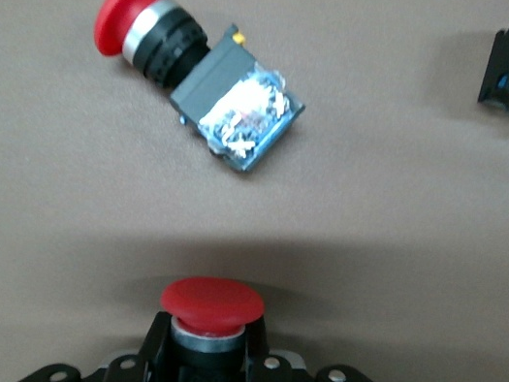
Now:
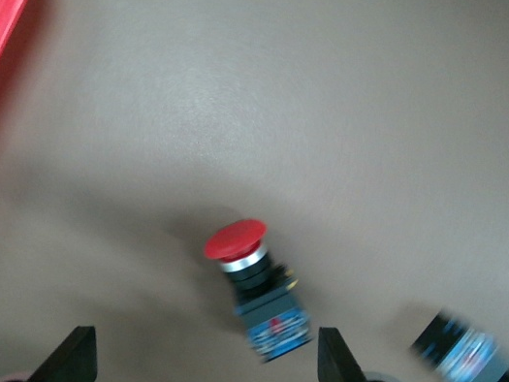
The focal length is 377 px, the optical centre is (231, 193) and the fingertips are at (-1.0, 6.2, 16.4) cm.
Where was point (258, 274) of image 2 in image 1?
[167, 38]
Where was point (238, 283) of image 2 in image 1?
[149, 71]
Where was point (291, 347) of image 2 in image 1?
[275, 131]
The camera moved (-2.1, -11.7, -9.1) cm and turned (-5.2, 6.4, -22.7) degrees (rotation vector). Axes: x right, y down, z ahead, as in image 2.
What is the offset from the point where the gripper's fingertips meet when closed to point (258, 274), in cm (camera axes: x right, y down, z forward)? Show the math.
In image 1: (167, 38)
Lens distortion: small
With the camera's turn undone = (167, 38) rotated by (5.2, -6.4, 22.7) degrees = (196, -28)
Parallax in y = -28 - 274 = -302 px
Pixels from centre = -28 - 193 = -221 px
Depth = (focal length × move down - pixels from centre × move ahead) / parallax = (377 × (-11.7) - (-221) × (-9.1)) / (-302) = (-4410.9 - 2011.1) / (-302) = -6422 / (-302) = 21.3 cm
Right of the camera = (x - centre x) × depth / focal length = (258 - 231) × 21.3 / 377 = 1.5 cm
Down from the camera = (y - centre y) × depth / focal length = (274 - 193) × 21.3 / 377 = 4.6 cm
From the fingertips = (right, down, depth) - fingertips = (1.5, 4.6, 21.3) - (-1.0, 6.2, 16.4) = (2.5, -1.6, 4.9) cm
Would the fingertips close on that exact spot? no
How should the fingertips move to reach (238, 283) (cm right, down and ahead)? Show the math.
In image 1: (149, 71)
Lens distortion: small
With the camera's turn undone = (149, 71) rotated by (5.2, -6.4, 22.7) degrees = (165, -3)
Parallax in y = -3 - 283 = -286 px
Pixels from centre = -3 - 193 = -196 px
Depth = (focal length × move down - pixels from centre × move ahead) / parallax = (377 × (-11.7) - (-196) × (-9.1)) / (-286) = (-4410.9 - 1783.6) / (-286) = -6194.5 / (-286) = 21.7 cm
Right of the camera = (x - centre x) × depth / focal length = (238 - 231) × 21.7 / 377 = 0.4 cm
Down from the camera = (y - centre y) × depth / focal length = (283 - 193) × 21.7 / 377 = 5.2 cm
From the fingertips = (right, down, depth) - fingertips = (0.4, 5.2, 21.7) - (-1.0, 6.2, 16.4) = (1.4, -1.0, 5.3) cm
Would the fingertips close on that exact spot? no
